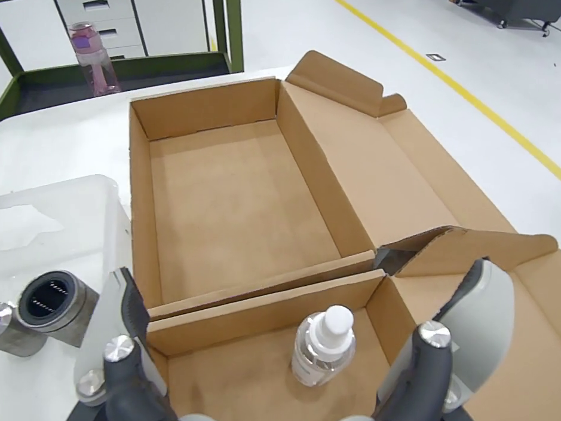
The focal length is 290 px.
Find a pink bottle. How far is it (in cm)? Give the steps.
Position in the image: (90, 57)
Edge pixels: (80, 65), (107, 53)
Span in pixels = √((107 - 80)² + (65 - 53)²) = 30 px
Real span ≈ 7.3 cm
Distance = focal length · real span / span in pixels = 290 · 7.3 / 30 = 70.6 cm
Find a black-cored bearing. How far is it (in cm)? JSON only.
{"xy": [51, 301], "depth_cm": 25.1}
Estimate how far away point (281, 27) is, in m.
2.190
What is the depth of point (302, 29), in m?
2.185
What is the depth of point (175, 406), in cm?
25.2
